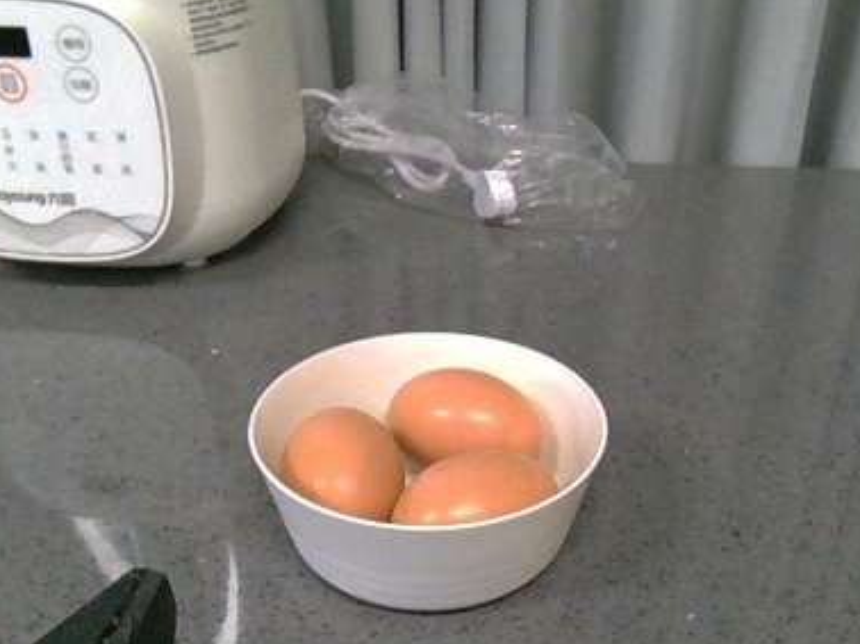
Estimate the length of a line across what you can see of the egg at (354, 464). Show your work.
Actual size ≈ 4.2 cm
Opposite edges: (292, 436), (404, 486)
Size in the image = √((404 - 292)² + (486 - 436)²) = 123 px
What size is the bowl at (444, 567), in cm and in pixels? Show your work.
Actual size ≈ 10.8 cm
Opposite edges: (262, 472), (592, 472)
Size in the image = 592 - 262 = 330 px
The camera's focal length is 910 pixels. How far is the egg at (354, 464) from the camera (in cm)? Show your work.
Depth = focal length × actual size / size in the image = 910 × 4.2 / 123 = 31.1 cm
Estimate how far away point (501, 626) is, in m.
0.284
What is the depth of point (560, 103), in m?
0.697
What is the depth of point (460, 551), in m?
0.266
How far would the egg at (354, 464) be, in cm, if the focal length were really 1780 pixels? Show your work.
Depth = focal length × actual size / size in the image = 1780 × 4.2 / 123 = 60.8 cm
